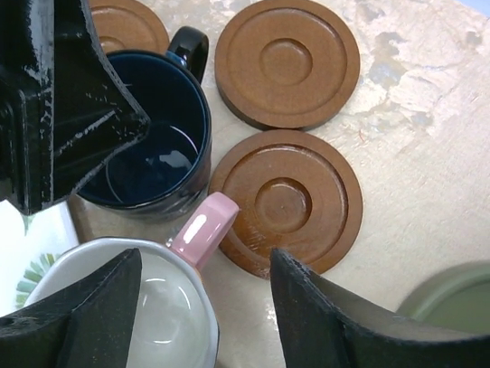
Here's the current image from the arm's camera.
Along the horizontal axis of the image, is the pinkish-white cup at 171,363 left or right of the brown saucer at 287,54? left
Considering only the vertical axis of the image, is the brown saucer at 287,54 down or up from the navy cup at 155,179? up
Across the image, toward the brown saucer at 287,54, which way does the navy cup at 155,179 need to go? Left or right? right
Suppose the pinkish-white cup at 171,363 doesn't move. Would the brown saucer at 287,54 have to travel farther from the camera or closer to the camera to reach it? closer
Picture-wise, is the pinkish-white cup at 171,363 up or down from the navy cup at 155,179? down
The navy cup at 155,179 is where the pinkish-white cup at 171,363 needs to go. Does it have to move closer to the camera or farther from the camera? farther
